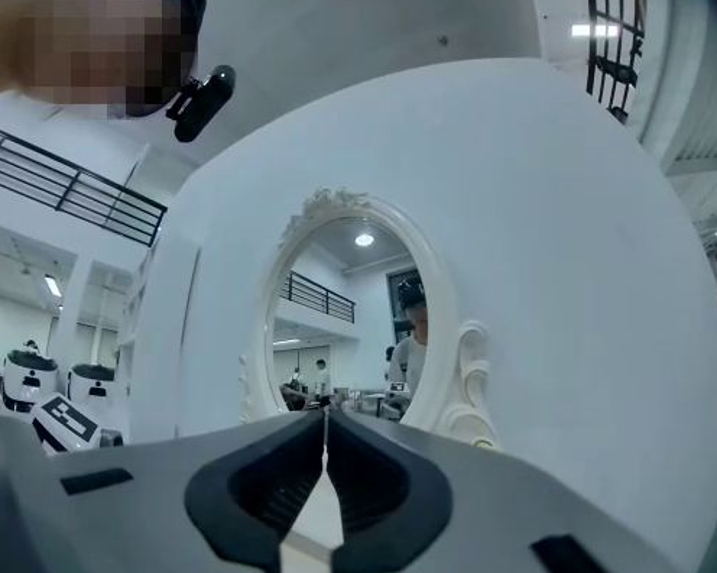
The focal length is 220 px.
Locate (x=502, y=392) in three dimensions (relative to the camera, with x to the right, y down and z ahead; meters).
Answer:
(0.241, 0.169, 0.308)

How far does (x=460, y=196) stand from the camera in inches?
18.01

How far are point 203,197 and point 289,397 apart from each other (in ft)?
5.934

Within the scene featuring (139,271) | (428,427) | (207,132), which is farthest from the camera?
(207,132)

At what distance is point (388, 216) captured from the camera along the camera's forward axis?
0.471 meters

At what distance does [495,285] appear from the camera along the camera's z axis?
37.2cm

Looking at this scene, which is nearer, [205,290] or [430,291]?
[430,291]

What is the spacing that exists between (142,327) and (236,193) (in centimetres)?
87.5

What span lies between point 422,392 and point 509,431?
16.4cm

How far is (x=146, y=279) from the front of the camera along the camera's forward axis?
2.828ft

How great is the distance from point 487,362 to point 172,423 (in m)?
1.311

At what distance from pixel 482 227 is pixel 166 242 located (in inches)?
55.90

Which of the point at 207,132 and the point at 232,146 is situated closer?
the point at 232,146

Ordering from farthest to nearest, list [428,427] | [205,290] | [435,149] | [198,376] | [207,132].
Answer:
[207,132]
[205,290]
[198,376]
[435,149]
[428,427]

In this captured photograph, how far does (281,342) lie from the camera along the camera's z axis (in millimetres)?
588

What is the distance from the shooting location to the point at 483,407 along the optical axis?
0.290m

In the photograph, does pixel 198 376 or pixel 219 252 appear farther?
pixel 219 252

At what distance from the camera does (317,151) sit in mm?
795

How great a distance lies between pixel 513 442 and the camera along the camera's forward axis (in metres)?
0.271

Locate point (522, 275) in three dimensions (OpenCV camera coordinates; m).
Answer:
(0.297, -0.023, 0.355)

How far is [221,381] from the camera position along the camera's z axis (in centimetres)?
65.3

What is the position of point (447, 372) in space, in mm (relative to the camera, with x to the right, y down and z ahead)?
(142, 133, 321)

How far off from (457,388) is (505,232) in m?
0.306
